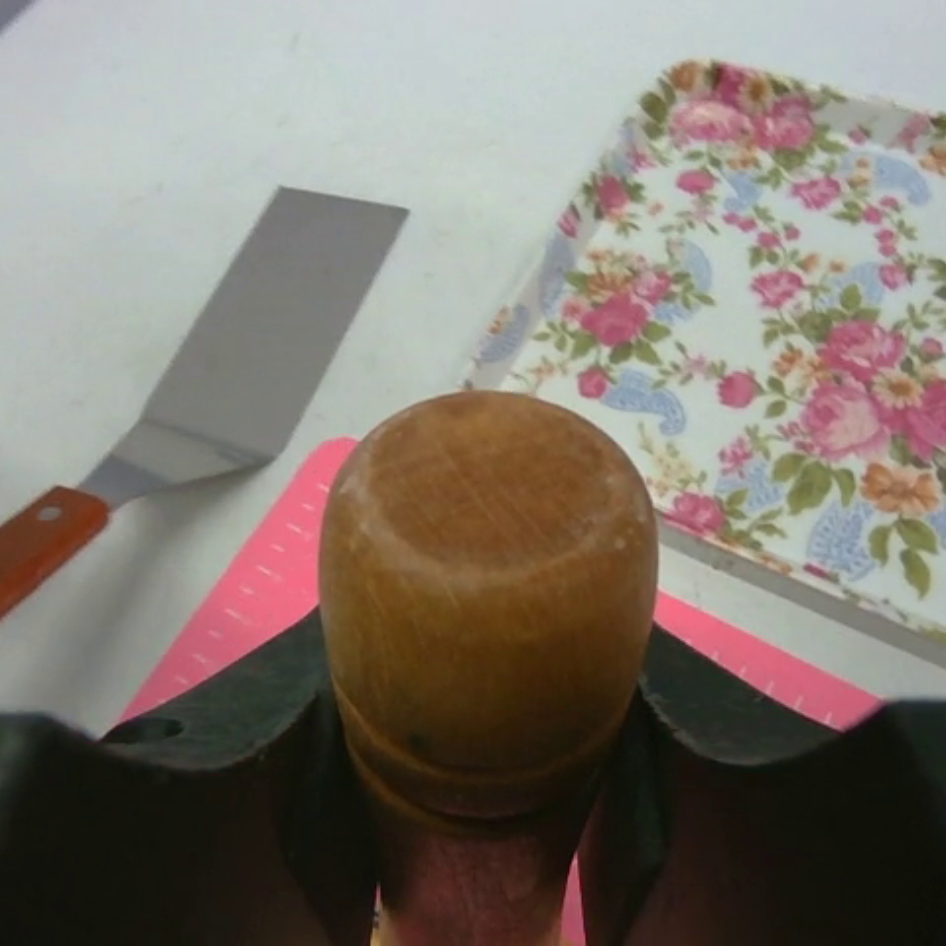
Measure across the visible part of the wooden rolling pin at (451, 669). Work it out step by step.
Actual size ≈ 2.8 cm
Edges: (332, 669), (639, 669)
Size in pixels = 639 - 332 = 307 px
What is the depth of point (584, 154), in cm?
38.9
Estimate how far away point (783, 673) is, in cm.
27.3
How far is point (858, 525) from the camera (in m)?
0.288
